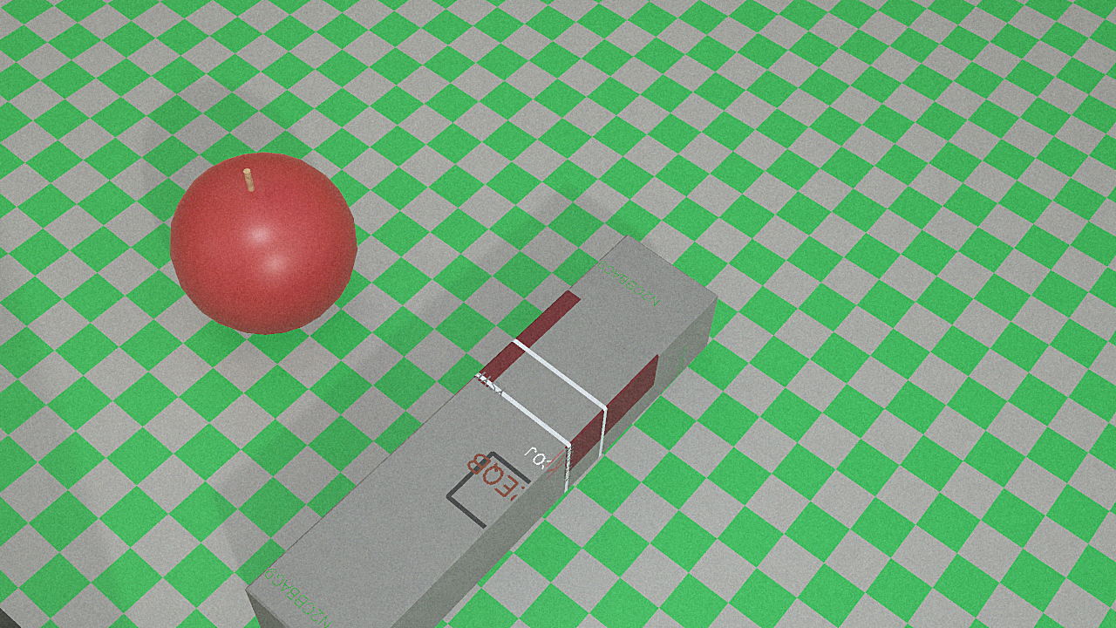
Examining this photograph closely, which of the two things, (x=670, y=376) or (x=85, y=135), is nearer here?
(x=670, y=376)

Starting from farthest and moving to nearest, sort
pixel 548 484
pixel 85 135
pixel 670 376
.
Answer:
pixel 85 135, pixel 670 376, pixel 548 484

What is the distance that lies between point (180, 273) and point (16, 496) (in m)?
0.102

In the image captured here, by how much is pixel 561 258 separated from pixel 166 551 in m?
0.199

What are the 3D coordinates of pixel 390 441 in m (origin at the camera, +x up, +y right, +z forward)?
(-0.049, -0.065, 0.504)

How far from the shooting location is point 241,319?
496 millimetres

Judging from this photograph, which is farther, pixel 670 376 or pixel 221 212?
pixel 670 376

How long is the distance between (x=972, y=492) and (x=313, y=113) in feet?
1.084

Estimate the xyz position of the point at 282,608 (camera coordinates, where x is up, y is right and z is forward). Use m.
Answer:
(-0.096, -0.090, 0.426)

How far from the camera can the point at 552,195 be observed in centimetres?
57.7

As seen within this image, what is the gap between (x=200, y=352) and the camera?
20.63 inches

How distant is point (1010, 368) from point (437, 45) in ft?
0.989

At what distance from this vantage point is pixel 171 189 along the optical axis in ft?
1.875

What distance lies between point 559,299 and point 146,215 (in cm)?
19.2

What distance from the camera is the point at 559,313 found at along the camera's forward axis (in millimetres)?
496

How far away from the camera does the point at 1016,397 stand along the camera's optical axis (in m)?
0.525

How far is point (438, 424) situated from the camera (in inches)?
18.38

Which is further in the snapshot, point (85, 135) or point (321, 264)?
point (85, 135)

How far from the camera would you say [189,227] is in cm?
48.7

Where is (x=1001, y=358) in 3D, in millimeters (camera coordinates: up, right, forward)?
(-18, 182, 535)

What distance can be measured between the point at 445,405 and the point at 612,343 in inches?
2.64

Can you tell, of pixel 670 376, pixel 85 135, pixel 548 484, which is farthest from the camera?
pixel 85 135

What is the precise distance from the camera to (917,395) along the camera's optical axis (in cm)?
52.4
